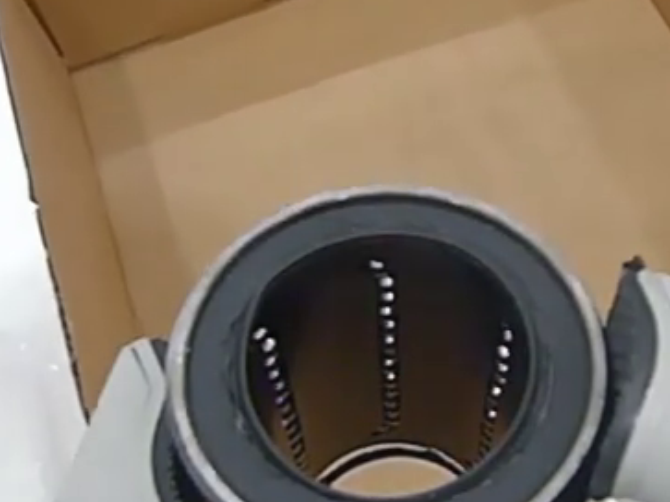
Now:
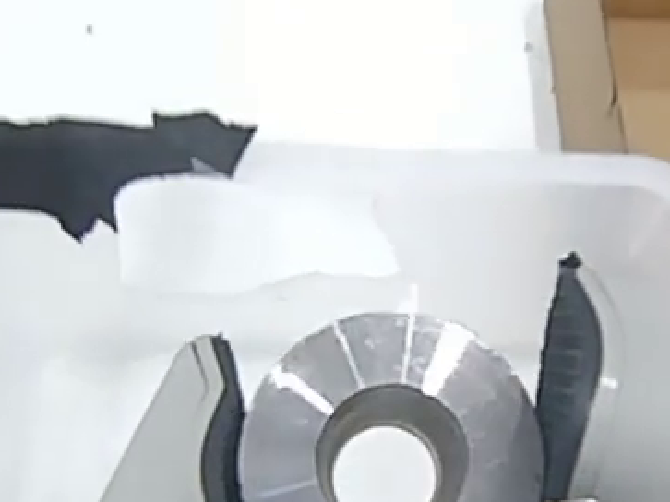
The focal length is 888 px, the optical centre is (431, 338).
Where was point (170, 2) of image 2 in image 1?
out of view
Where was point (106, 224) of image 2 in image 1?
out of view
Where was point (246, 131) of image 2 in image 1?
out of view
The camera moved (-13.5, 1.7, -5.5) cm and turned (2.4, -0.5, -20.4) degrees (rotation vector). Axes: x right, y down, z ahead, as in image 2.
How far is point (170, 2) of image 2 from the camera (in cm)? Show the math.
In image 1: out of view, so can't triangulate
Estimated depth ≈ 35.5 cm
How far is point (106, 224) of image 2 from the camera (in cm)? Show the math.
In image 1: out of view, so can't triangulate
Estimated depth ≈ 22.5 cm
